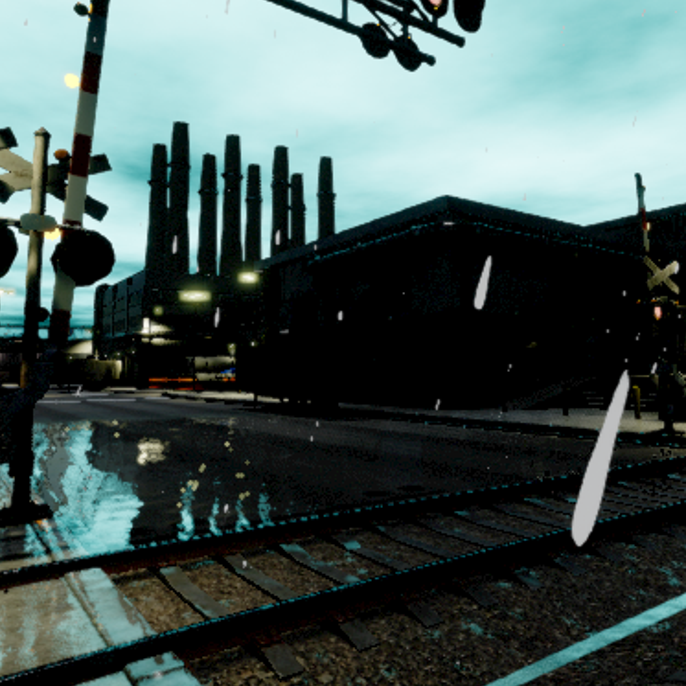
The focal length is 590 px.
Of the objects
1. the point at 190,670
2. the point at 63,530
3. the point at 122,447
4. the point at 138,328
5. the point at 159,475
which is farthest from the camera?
the point at 138,328

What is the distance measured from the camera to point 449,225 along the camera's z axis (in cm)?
2896

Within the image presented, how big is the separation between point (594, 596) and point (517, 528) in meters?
2.08

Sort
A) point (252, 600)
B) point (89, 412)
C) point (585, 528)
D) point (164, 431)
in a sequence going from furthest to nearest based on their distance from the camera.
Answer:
point (89, 412)
point (164, 431)
point (252, 600)
point (585, 528)

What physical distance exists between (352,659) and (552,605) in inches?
79.2

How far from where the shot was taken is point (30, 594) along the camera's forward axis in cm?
517

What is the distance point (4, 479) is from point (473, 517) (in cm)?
807

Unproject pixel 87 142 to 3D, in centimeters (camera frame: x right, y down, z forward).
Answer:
(-367, -291, 835)

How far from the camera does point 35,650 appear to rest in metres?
4.16

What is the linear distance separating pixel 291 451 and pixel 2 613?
11.4 m

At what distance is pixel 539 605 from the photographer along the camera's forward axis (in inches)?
207

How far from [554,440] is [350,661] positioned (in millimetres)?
15055

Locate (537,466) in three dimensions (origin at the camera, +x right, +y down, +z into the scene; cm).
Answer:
(433, 267, 1320)

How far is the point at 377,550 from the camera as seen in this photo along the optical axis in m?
6.82

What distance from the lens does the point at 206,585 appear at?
5.78 meters

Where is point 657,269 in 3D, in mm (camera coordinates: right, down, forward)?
(9191, -2198, 16889)

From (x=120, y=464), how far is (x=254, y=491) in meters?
4.96

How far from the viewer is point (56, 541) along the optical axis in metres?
6.67

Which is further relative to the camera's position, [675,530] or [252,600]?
[675,530]

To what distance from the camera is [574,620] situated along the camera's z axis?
5.07 metres

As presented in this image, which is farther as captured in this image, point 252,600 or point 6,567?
point 6,567

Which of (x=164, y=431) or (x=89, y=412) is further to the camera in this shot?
(x=89, y=412)

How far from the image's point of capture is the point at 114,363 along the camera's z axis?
75812 millimetres
